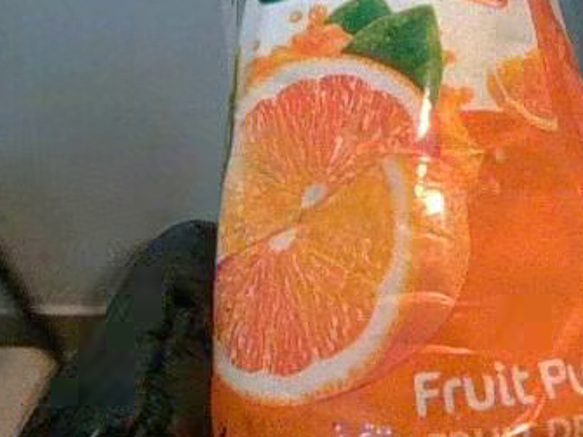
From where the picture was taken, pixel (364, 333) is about 0.06 metres away.
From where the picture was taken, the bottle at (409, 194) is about 0.07 metres away.
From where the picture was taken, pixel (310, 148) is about 0.07 metres away.
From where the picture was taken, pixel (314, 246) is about 0.07 metres away.
